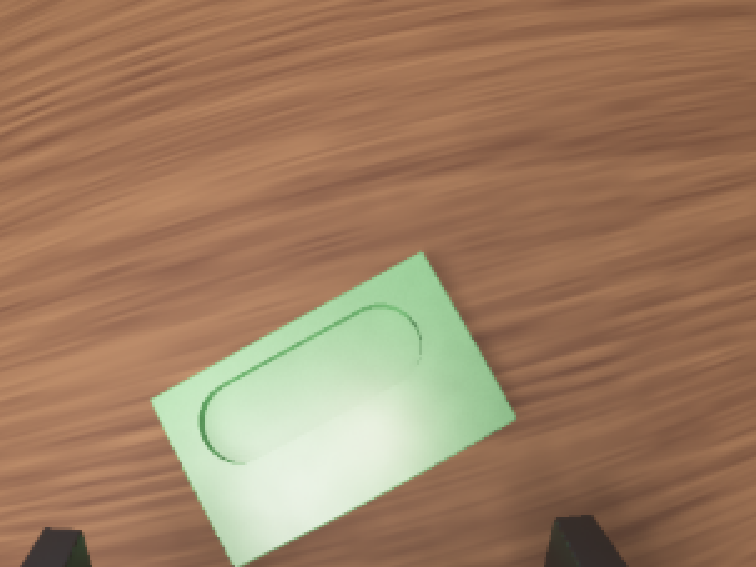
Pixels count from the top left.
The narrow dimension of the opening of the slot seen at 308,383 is 2 centimeters.
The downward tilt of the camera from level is 76°.
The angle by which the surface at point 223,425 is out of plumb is 90°.
